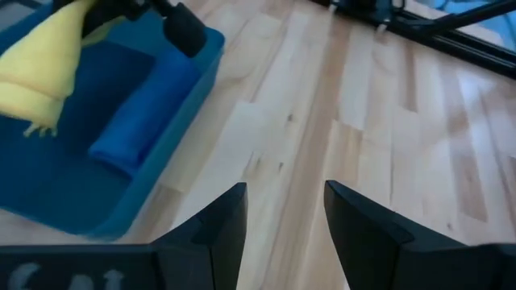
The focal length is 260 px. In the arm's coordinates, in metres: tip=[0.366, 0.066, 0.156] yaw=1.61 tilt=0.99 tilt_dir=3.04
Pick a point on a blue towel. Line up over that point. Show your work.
Blue towel: at (142, 121)
Where the gripper would land: (235, 269)
Gap right in the image ≈ -0.105 m
Gap up in the image ≈ 0.123 m
Image right, in the arm's axes = (cos(yaw), sin(yaw)) = (cos(1.61), sin(1.61)) = (-0.039, 0.999)
Image up, in the arm's axes = (-sin(yaw), cos(yaw)) = (-0.999, -0.039)
Move = gap right * image right + gap up * image up = -0.105 * (-0.039, 0.999) + 0.123 * (-0.999, -0.039) = (-0.119, -0.110) m
New position = tip + move = (0.366, 0.066) + (-0.119, -0.110) = (0.247, -0.044) m
Length of the move = sqrt((-0.119)^2 + (-0.110)^2) = 0.162 m
Lined up to begin with (within 0.02 m)? 0.162 >= 0.02, so no
